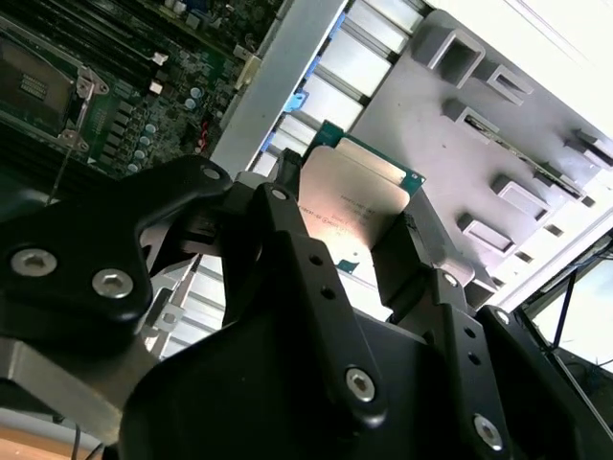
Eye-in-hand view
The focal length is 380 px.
Q: Who is nearer to the camera, the surface at (x=489, y=386) or the surface at (x=267, y=83)?
A: The surface at (x=489, y=386).
Q: Depth reading at the surface at (x=97, y=169)?
A: 331 millimetres.
Q: What's the camera depth reading for the surface at (x=213, y=235)?
A: 108 millimetres.
Q: Depth of the surface at (x=360, y=193) from the viewer?
A: 143 millimetres.
Q: How far is the surface at (x=267, y=83) to the surface at (x=107, y=410)?
A: 128 millimetres.
